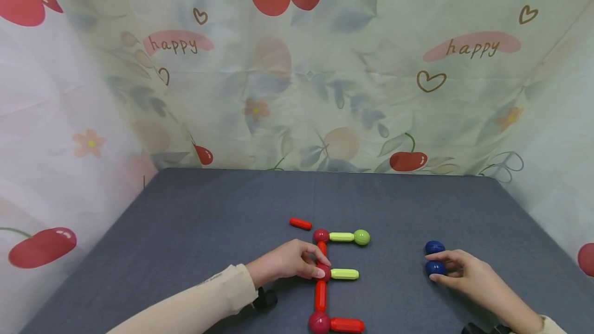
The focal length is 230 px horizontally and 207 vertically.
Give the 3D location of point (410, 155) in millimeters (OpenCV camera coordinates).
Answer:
(319, -35, 642)

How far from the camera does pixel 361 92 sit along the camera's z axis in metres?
0.554

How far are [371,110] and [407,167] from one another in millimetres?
229

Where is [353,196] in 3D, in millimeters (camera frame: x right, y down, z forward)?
(154, 87, 614)

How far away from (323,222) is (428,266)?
22.6 centimetres

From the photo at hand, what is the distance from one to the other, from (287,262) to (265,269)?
0.037 metres

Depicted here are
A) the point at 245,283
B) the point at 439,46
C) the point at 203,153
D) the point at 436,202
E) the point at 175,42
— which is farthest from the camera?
the point at 203,153

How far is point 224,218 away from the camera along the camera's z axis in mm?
561

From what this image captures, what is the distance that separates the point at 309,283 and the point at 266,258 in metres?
0.142

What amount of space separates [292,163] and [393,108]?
12.99 inches

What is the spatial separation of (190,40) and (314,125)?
0.350m

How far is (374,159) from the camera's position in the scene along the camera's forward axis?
662mm

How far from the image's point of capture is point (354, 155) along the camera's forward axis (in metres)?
0.671

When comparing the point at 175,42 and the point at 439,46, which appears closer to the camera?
the point at 439,46

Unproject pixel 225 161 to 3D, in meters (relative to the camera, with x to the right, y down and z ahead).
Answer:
(-0.219, -0.021, 0.718)

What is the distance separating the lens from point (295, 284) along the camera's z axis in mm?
440

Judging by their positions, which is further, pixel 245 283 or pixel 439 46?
pixel 439 46

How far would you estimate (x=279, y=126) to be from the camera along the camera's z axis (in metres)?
0.638

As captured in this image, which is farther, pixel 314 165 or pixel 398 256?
pixel 314 165

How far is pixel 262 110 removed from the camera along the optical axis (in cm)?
61.2

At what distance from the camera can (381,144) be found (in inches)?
24.57

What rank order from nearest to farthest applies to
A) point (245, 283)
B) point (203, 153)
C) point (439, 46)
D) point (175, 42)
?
point (245, 283), point (439, 46), point (175, 42), point (203, 153)

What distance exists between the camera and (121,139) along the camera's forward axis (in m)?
0.572
